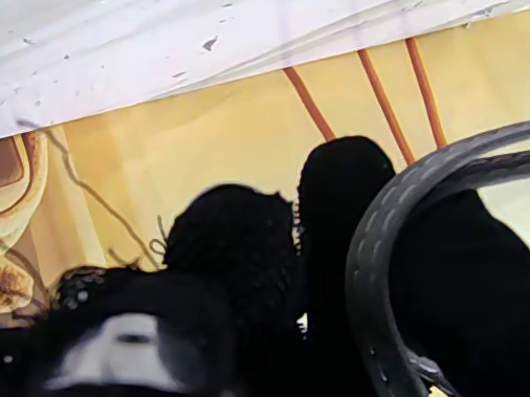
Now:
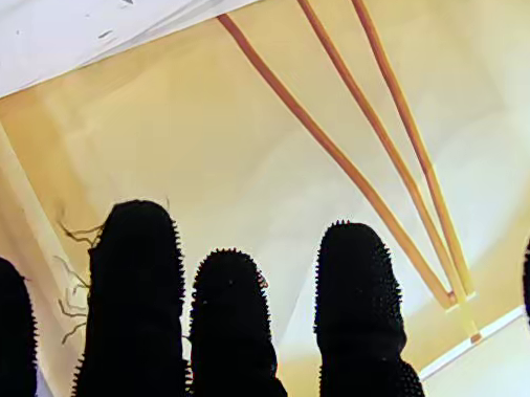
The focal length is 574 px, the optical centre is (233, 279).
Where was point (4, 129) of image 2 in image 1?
[70, 150]
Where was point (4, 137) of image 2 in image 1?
[69, 158]
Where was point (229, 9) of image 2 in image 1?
[297, 63]
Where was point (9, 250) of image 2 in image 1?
[58, 264]
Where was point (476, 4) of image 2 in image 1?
out of view
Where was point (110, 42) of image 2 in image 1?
[181, 81]
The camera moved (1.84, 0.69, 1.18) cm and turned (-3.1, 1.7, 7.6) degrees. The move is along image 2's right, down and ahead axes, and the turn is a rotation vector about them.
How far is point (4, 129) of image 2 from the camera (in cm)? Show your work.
In image 1: (70, 150)
Lens distortion: small
With the camera's turn undone = (70, 150) rotated by (3.1, -1.7, -7.6) degrees = (31, 140)
Parallax in x = 31 - 4 = 27 px
Pixels from centre = 31 - 233 = -202 px
Depth = (focal length × move right - pixels from centre × move ahead) / parallax = (574 × 1.84 - (-202) × 1.18) / 27 = (1056.16 - (-238.36)) / 27 = 1294.52 / 27 = 47.9 cm
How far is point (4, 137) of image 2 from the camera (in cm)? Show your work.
In image 1: (69, 158)
Lens distortion: small
With the camera's turn undone = (69, 158) rotated by (3.1, -1.7, -7.6) degrees = (31, 148)
Parallax in x = 31 - 4 = 27 px
Pixels from centre = 31 - 233 = -202 px
Depth = (focal length × move right - pixels from centre × move ahead) / parallax = (574 × 1.84 - (-202) × 1.18) / 27 = (1056.16 - (-238.36)) / 27 = 1294.52 / 27 = 47.9 cm
